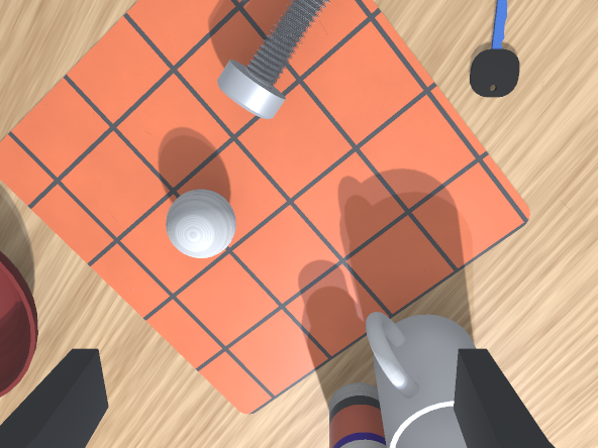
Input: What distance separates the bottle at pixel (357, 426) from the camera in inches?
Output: roughly 13.5in
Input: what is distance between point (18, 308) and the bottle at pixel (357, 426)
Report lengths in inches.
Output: roughly 9.7in
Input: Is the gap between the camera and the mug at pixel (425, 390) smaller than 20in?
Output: yes
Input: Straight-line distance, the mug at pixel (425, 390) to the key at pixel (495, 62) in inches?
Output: roughly 7.5in
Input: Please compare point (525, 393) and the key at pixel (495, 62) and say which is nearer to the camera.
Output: the key at pixel (495, 62)
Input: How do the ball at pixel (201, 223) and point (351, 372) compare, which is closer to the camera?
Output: the ball at pixel (201, 223)
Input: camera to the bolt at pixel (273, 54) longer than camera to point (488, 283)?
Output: no
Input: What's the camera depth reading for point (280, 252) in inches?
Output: roughly 14.0in
